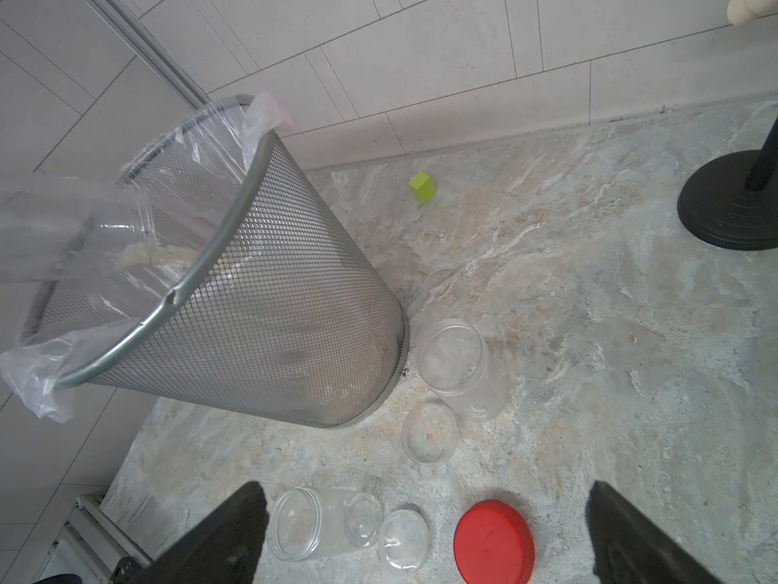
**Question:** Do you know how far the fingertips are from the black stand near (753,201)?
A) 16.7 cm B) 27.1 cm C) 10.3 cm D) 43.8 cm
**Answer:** D) 43.8 cm

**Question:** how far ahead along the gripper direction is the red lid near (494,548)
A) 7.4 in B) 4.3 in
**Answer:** B) 4.3 in

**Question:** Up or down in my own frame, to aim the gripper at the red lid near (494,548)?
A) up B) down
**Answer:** B) down

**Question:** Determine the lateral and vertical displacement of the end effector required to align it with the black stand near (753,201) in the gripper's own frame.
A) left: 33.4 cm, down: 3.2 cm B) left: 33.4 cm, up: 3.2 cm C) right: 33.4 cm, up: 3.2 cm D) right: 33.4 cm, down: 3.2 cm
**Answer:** C) right: 33.4 cm, up: 3.2 cm

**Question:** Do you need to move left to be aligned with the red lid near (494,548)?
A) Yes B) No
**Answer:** B) No

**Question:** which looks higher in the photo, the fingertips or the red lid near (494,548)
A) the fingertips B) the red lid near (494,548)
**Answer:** A) the fingertips

